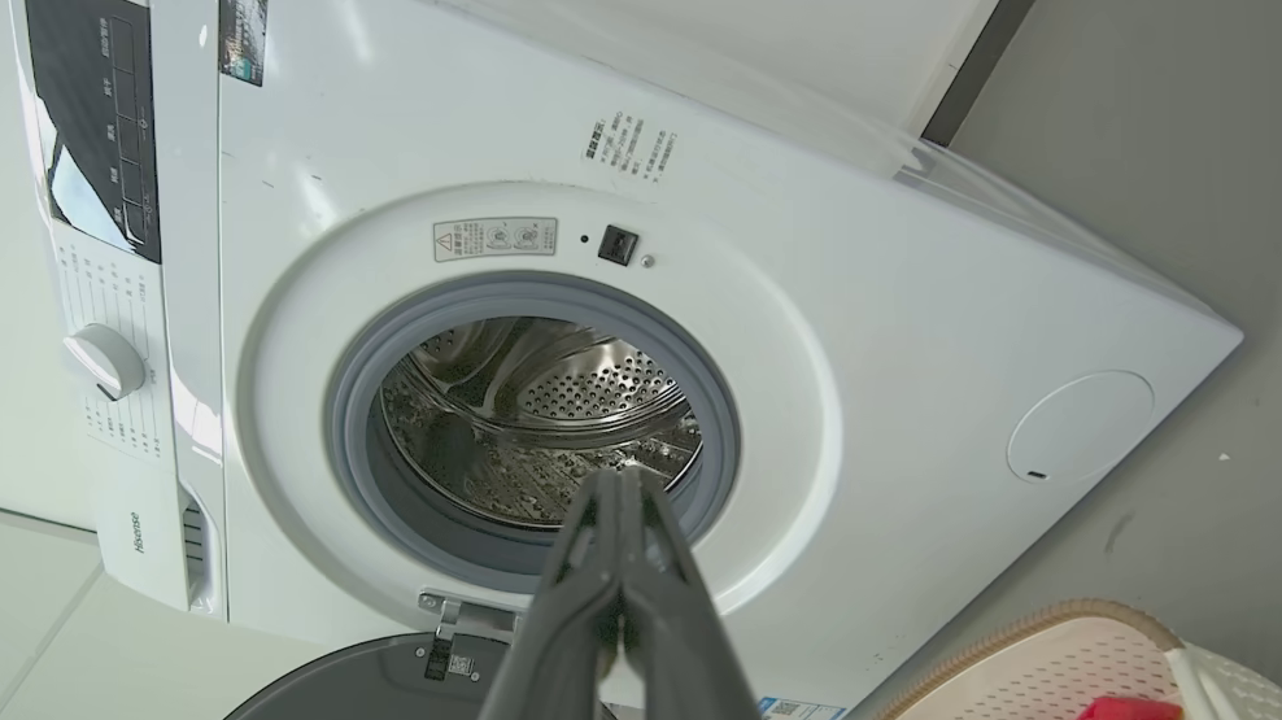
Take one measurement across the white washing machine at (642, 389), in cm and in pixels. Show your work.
Physical size: about 81.9 cm
Edges: (54, 241), (1077, 500)
Apparent size = sqrt((1077 - 54)^2 + (500 - 241)^2) = 1055 px
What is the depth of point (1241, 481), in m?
0.465
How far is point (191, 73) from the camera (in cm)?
34.9
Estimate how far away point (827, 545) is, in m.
0.582
